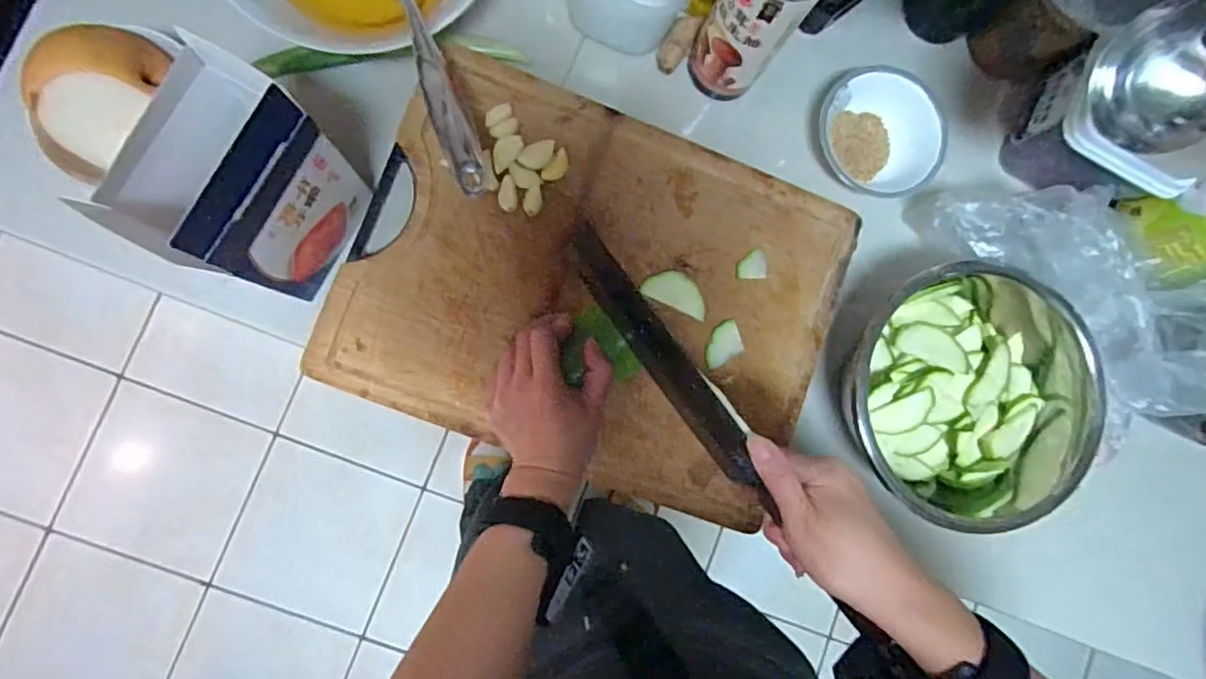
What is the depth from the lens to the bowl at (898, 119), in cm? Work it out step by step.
Opposite edges: (882, 66), (882, 197)
Real size across the line of sight ~ 12.4 cm
Size in the image = 197 - 66 = 131 px
Focal length ~ 620 px
Depth = focal length * real size / size in the image = 620 * 12.4 / 131 = 58.7 cm
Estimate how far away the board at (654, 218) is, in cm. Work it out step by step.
Opposite edges: (339, 268), (791, 440)
Real size across the line of sight ~ 41.5 cm
Size in the image = sqrt((791 - 339)**2 + (440 - 268)**2) = 484 px
Depth = focal length * real size / size in the image = 620 * 41.5 / 484 = 53.2 cm
